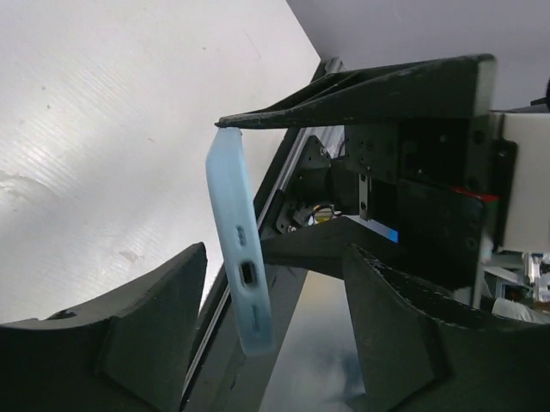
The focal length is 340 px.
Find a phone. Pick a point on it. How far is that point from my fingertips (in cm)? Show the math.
Where the fingertips would meet: pixel (273, 250), depth ≈ 14.9 cm
Phone: pixel (229, 192), depth ≈ 11.4 cm
Forward = object depth − fingertip depth = 11.4 − 14.9 = -3.5 cm
Right of the fingertips ≈ -1.4 cm
Down from the fingertips ≈ -2.3 cm
Total distance = √(forward² + right² + down²) = √((-3.5)² + (-1.4)² + (-2.3)²) = 4.4 cm
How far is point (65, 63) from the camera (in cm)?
31.7
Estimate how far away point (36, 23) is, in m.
0.30
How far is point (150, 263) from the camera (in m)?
0.37
